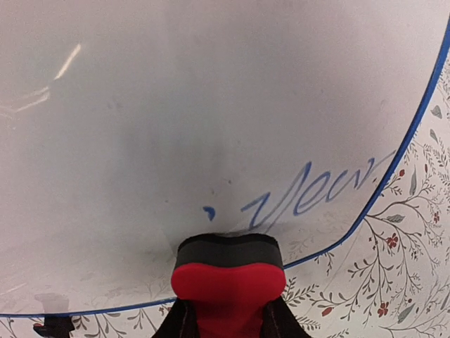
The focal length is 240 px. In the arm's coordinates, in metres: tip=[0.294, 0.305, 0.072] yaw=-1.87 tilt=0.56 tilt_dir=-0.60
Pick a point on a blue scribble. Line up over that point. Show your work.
Blue scribble: pixel (209, 210)
Spot straight below the gripper: (229, 290)
Gap right in the image ≈ -0.011 m
Gap up in the image ≈ 0.038 m
Image right, in the arm's axes = (cos(yaw), sin(yaw)) = (cos(-1.87), sin(-1.87)) = (-0.295, -0.956)
Image up, in the arm's axes = (-sin(yaw), cos(yaw)) = (0.956, -0.295)
Move = gap right * image right + gap up * image up = -0.011 * (-0.295, -0.956) + 0.038 * (0.956, -0.295) = (0.040, -0.001) m
Target = tip + move = (0.294, 0.305) + (0.040, -0.001) = (0.334, 0.304) m
Length of the move = sqrt(0.040^2 + (-0.001)^2) = 0.040 m
Lined up before moving (within 0.02 m)? 0.040 >= 0.02, so no
